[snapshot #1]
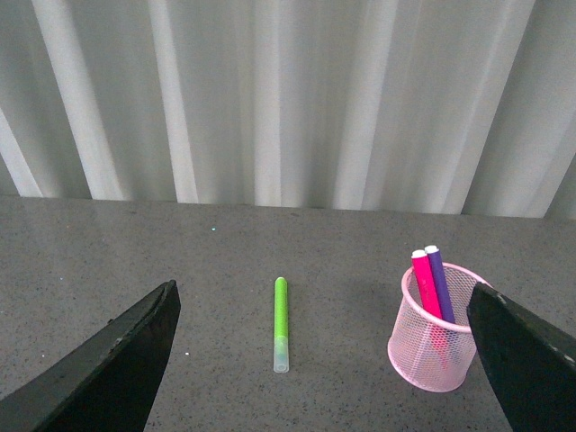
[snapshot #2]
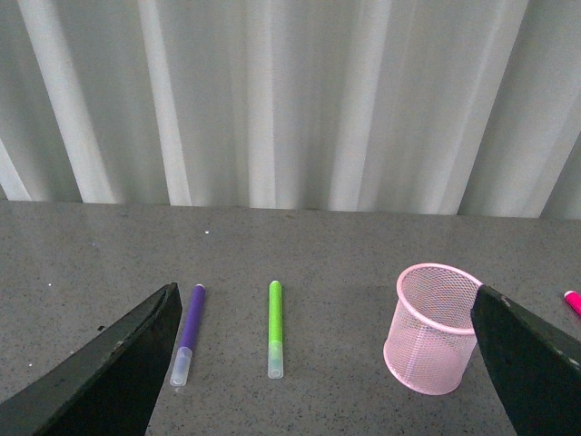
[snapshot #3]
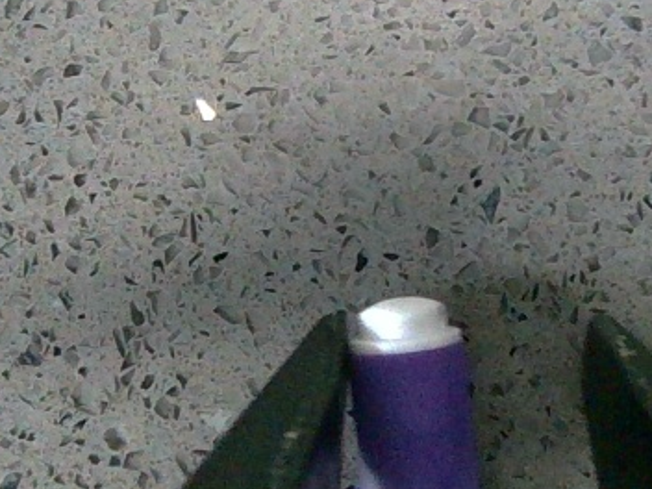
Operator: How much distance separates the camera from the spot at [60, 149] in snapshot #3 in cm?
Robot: 11.4 cm from the camera.
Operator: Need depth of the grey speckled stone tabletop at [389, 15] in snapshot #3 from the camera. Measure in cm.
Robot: Roughly 10.9 cm from the viewpoint.
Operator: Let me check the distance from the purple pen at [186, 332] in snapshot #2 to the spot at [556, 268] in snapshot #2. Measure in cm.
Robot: About 54.5 cm.
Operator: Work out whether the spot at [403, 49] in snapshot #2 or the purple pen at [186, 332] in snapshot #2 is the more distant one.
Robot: That would be the spot at [403, 49] in snapshot #2.
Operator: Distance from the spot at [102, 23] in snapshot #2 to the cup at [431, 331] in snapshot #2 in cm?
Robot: Around 59.4 cm, point to point.
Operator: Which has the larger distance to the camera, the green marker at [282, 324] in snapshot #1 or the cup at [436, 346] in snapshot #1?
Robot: The more distant is the green marker.
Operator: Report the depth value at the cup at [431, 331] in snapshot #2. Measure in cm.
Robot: It's about 31.3 cm away.
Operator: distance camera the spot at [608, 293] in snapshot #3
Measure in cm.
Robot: Roughly 10.4 cm.
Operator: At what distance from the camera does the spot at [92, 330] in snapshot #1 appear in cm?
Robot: Close to 40.6 cm.
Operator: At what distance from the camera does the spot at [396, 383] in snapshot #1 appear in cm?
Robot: About 36.4 cm.
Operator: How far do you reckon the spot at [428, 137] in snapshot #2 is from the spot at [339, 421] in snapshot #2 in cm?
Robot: About 48.1 cm apart.
